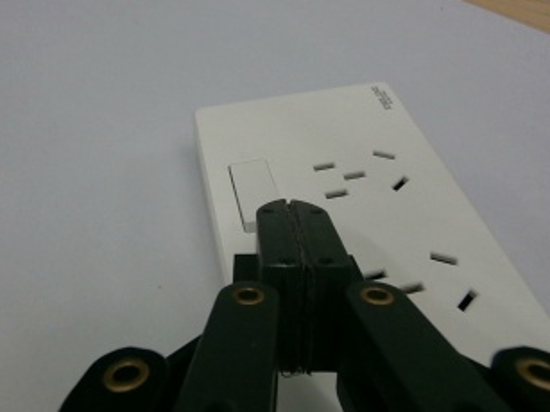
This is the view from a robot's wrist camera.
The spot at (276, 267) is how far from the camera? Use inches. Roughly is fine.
3 in
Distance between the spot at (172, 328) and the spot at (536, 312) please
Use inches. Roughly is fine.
4 in
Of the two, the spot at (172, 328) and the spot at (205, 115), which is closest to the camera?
the spot at (172, 328)
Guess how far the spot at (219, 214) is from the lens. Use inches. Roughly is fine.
5 in
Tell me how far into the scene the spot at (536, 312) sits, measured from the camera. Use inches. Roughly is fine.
4 in
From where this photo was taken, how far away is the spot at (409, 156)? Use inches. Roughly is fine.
6 in
